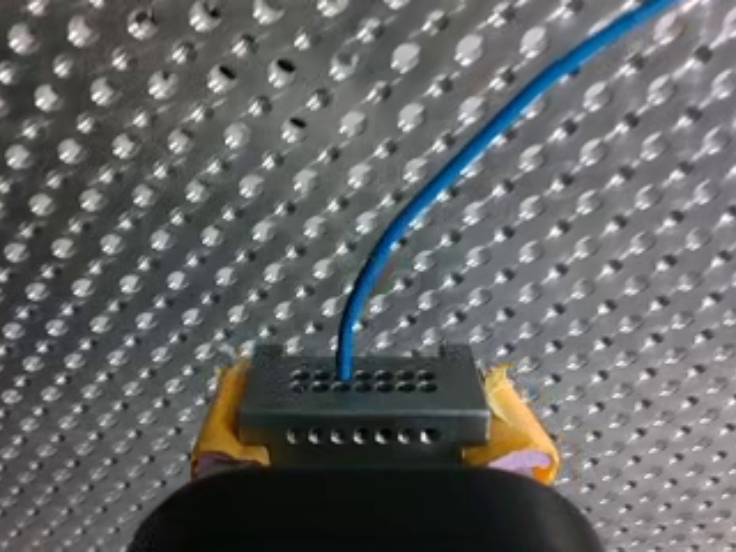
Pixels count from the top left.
Question: Is the camera more than 0.08 m away from the spot at (442,389)?
1. Yes 2. No
Answer: 1.

Question: Give me the depth of the spot at (599,419).
1. 0.051 m 2. 0.323 m 3. 0.094 m 4. 0.174 m
Answer: 2.

Question: Relative to the camera, is the spot at (247,51) nearer than the spot at (343,254)?
1. Yes 2. No
Answer: 1.

Question: How far does the spot at (288,70) sit from the spot at (196,102)?
1. 0.016 m 2. 0.048 m 3. 0.033 m 4. 0.023 m
Answer: 3.

